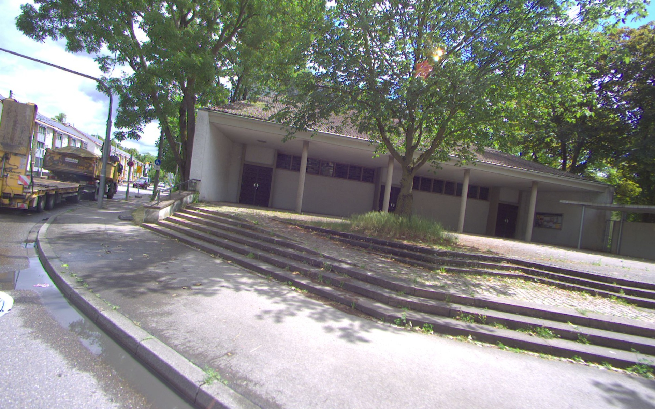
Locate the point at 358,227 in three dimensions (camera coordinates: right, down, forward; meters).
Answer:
(0.93, 0.42, 10.62)

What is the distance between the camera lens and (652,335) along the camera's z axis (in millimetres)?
4441

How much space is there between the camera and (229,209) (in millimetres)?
14038

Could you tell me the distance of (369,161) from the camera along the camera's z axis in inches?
809

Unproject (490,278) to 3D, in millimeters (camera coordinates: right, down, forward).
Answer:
(3307, 1269, 6884)

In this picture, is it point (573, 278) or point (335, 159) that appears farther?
point (335, 159)

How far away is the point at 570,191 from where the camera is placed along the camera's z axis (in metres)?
22.1

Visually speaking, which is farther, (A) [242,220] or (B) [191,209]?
(B) [191,209]

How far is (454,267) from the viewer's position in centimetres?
709

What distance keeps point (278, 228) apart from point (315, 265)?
3.66 meters

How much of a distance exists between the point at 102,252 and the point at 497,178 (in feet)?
67.3

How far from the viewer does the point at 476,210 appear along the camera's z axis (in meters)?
25.2

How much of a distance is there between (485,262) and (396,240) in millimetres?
2189

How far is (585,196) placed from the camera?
71.4ft

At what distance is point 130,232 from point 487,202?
78.1 ft

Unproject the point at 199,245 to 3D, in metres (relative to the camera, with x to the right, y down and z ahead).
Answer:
(-3.14, 0.75, 8.14)

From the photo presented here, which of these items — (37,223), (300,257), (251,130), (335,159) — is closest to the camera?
(300,257)

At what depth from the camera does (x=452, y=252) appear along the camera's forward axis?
26.0 feet

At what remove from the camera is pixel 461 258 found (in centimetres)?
774

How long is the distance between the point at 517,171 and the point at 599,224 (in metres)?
6.97

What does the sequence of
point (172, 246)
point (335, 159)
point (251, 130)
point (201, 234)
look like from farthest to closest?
point (335, 159) > point (251, 130) > point (201, 234) > point (172, 246)

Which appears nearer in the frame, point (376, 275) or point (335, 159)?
point (376, 275)

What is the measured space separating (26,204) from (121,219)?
2.64 metres
